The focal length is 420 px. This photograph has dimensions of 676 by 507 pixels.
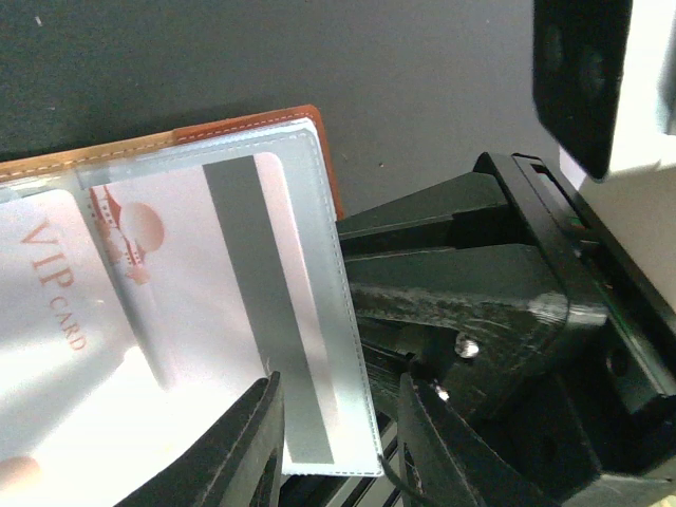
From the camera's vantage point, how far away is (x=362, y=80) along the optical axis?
0.636 ft

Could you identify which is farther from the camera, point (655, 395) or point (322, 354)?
point (322, 354)

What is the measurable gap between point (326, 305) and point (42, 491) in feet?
0.252

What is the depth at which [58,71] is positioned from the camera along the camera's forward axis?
0.100 meters

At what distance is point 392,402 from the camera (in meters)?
0.116

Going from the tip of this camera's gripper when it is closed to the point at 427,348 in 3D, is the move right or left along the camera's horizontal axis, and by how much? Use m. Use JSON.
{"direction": "right", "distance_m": 0.024}

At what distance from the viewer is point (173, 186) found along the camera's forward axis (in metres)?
0.092

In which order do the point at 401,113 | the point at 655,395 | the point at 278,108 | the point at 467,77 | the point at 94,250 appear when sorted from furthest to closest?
the point at 467,77 > the point at 401,113 > the point at 278,108 > the point at 94,250 > the point at 655,395

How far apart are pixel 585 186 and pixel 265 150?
9.1 centimetres

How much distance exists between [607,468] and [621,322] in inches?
1.13

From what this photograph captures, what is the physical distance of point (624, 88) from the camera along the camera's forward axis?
0.070 m

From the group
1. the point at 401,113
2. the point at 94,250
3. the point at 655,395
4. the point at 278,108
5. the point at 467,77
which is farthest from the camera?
the point at 467,77

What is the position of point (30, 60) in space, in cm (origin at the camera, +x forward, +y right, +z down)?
(9.5, -7.2, -4.6)

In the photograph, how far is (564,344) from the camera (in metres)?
0.085

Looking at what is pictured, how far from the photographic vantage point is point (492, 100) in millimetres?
327

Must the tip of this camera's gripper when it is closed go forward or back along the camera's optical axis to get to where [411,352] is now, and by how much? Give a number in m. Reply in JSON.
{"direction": "forward", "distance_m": 0.030}

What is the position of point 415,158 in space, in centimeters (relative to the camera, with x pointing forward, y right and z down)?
(23.5, 4.3, -5.6)

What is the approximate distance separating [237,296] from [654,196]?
98 millimetres

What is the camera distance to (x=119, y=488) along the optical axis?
106 mm

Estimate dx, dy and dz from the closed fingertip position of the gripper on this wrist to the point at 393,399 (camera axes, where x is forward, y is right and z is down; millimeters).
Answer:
(20, 15, 7)

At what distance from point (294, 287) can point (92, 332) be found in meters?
0.050

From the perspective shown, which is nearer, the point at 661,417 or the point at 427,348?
the point at 661,417

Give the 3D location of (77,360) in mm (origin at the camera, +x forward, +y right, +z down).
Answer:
(96, -61, 24)

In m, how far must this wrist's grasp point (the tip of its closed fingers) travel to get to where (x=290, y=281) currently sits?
0.030

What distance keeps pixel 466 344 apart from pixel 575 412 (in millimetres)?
25

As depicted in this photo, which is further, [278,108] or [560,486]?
[278,108]

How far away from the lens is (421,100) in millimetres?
239
